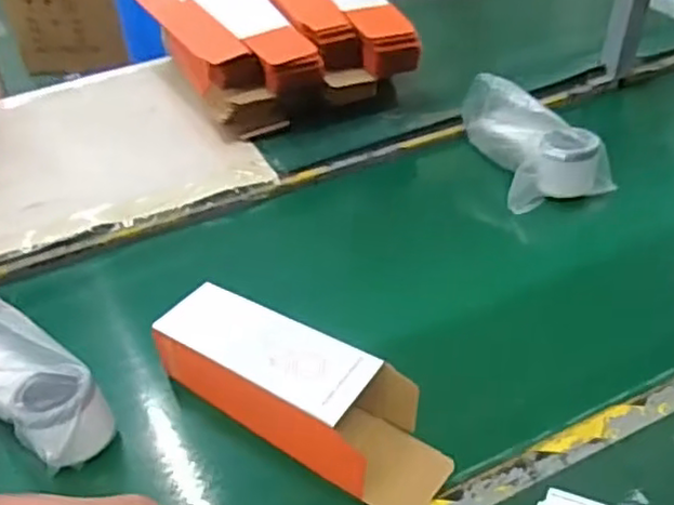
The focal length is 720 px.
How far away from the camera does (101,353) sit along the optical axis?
74.0cm

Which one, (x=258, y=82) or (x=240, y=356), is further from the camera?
(x=258, y=82)

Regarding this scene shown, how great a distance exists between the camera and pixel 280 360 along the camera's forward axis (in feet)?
1.71

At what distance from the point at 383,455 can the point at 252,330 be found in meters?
0.14

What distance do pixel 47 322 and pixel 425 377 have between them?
14.61 inches

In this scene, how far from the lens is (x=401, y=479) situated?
491 millimetres

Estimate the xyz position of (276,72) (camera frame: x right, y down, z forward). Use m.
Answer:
(-0.064, -0.188, 0.832)

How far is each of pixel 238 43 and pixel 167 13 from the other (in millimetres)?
125

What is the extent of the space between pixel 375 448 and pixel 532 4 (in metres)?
1.06

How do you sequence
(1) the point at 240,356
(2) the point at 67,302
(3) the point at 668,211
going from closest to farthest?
1. (1) the point at 240,356
2. (2) the point at 67,302
3. (3) the point at 668,211

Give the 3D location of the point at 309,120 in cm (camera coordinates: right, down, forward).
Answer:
(-2.9, -14.5, 86.5)

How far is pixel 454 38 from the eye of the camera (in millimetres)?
1485

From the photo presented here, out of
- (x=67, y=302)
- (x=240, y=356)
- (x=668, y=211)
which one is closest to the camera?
(x=240, y=356)

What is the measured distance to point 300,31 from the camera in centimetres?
85.8

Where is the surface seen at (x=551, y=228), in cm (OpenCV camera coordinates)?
(23.4, -2.2, 79.1)

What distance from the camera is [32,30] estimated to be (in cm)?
252.3

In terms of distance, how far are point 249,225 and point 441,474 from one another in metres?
0.39

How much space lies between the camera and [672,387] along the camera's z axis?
550 mm

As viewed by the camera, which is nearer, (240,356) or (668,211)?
(240,356)

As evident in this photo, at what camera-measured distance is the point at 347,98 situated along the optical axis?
2.855 ft

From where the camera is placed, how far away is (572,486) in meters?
0.48

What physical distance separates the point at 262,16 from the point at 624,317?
0.54m
